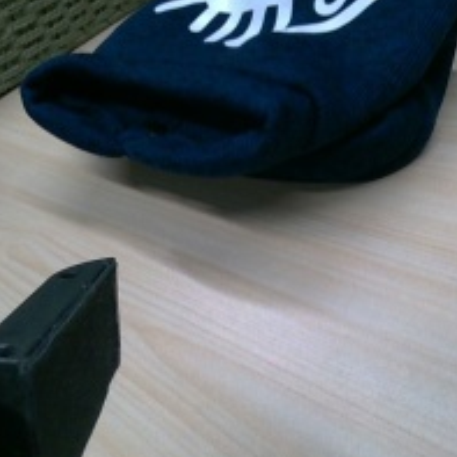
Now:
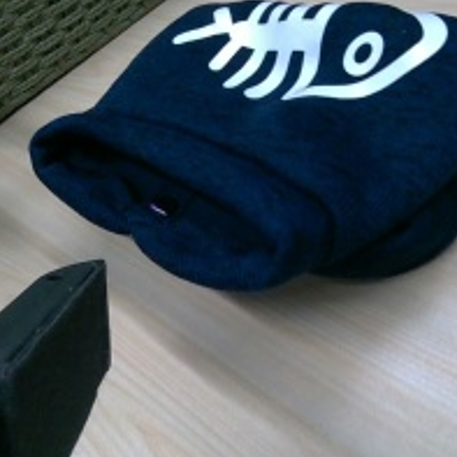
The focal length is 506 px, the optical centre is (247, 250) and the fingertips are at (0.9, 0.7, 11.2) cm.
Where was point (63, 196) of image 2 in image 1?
[53, 127]
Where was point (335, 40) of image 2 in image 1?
out of view
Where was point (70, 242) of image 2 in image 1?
[58, 193]
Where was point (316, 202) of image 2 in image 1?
[299, 91]
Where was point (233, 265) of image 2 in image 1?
[225, 144]
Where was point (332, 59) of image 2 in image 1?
[304, 6]
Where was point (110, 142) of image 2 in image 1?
[101, 73]
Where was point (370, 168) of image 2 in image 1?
[346, 71]
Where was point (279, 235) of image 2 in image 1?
[268, 107]
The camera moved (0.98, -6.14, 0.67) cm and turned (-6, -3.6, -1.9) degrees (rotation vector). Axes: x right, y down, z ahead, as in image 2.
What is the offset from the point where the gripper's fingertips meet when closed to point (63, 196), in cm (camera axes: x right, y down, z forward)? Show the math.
In image 1: (53, 127)
Lens distortion: small
Without the rotation = (53, 127) rotated by (6, 3.6, 1.9) degrees = (88, 67)
Shift in y = 67 - 196 = -129 px
Pixels from centre = 67 - 250 = -183 px
Depth = (focal length * move down - pixels from centre * move ahead) / shift = (506 * (-6.14) - (-183) * 0.67) / (-129) = (-3106.84 - (-122.61)) / (-129) = -2984.23 / (-129) = 23.1 cm
Right of the camera = (x - centre x) * depth / focal length = (63 - 247) * 23.1 / 506 = -8.4 cm
Down from the camera = (y - centre y) * depth / focal length = (196 - 250) * 23.1 / 506 = -2.5 cm
Offset = (right, down, depth) - fingertips = (-8.4, -2.5, 23.1) - (0.9, 0.7, 11.2) = (-9.3, -3.2, 11.9) cm
Between the fingers? no
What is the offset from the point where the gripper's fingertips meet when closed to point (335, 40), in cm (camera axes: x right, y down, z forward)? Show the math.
In image 1: out of view, so can't triangulate
Depth by eye: about 23.5 cm
Right of the camera = (x - centre x) * depth / focal length = (335 - 247) * 23.5 / 506 = 4.1 cm
Down from the camera = (y - centre y) * depth / focal length = (40 - 250) * 23.5 / 506 = -9.8 cm
Offset = (right, down, depth) - fingertips = (4.1, -9.8, 23.5) - (0.9, 0.7, 11.2) = (3.2, -10.5, 12.3) cm
Between the fingers? no
